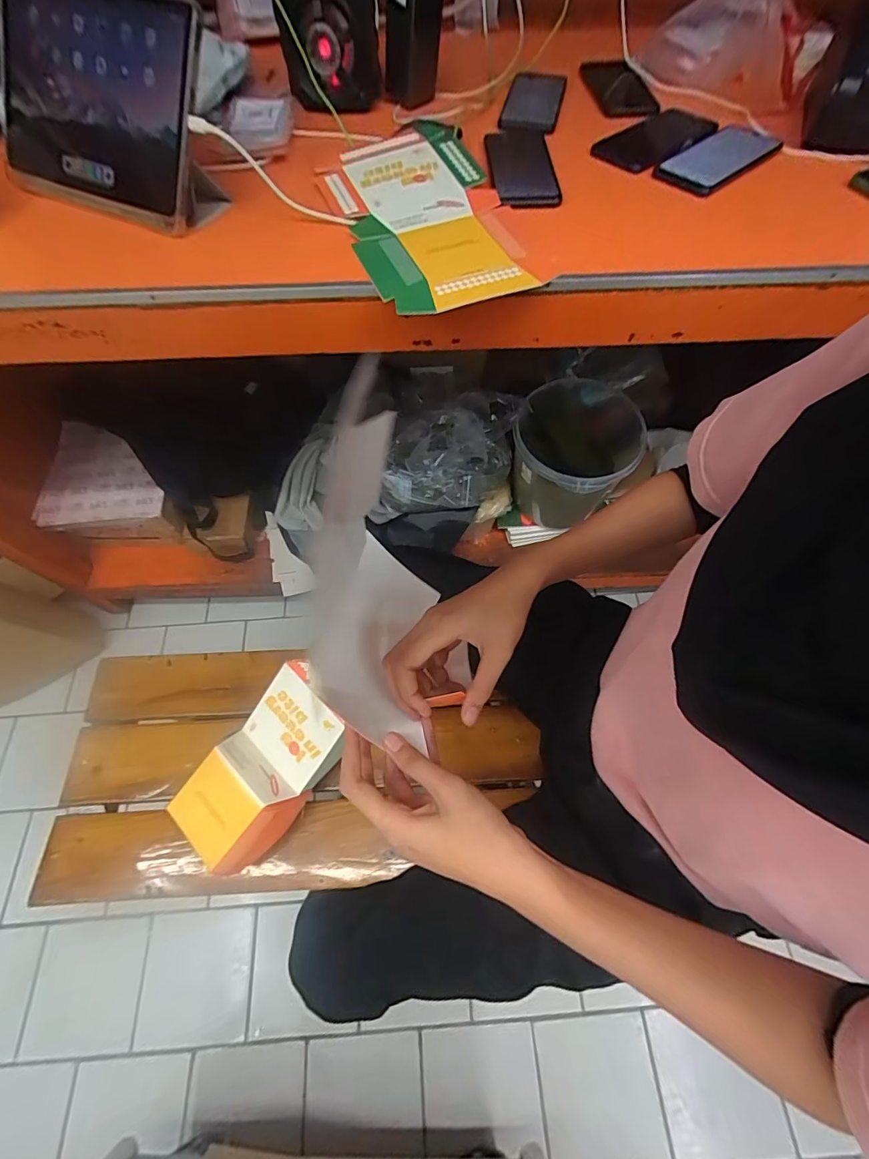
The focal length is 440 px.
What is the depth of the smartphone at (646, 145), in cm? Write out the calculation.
Opposite edges: (591, 154), (717, 123)
True span across the line of sight ≈ 16.2 cm
Apparent span = sqrt((717 - 591)^2 + (154 - 123)^2) = 130 px
Distance = focal length * true span / apparent span = 440 * 16.2 / 130 = 54.8 cm
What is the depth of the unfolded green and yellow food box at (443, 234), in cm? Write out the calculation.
Opposite edges: (377, 143), (469, 305)
True span across the line of sight ≈ 20.4 cm
Apparent span = sqrt((469 - 377)^2 + (305 - 143)^2) = 186 px
Distance = focal length * true span / apparent span = 440 * 20.4 / 186 = 48.3 cm
